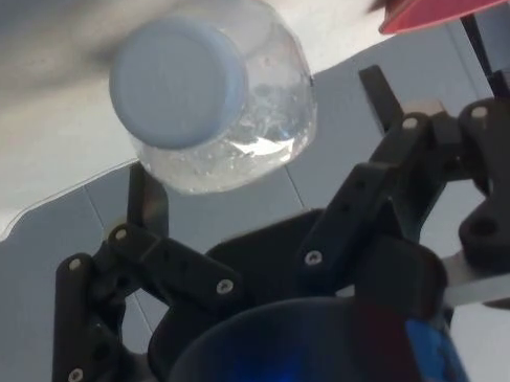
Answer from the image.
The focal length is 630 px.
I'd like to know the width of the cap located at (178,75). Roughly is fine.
I'd put it at 3 cm.
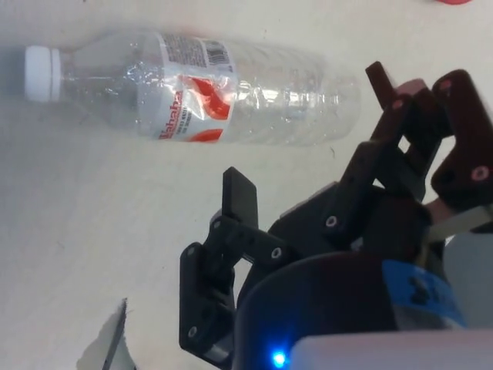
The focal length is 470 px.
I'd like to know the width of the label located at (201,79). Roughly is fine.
I'd put it at 5 cm.
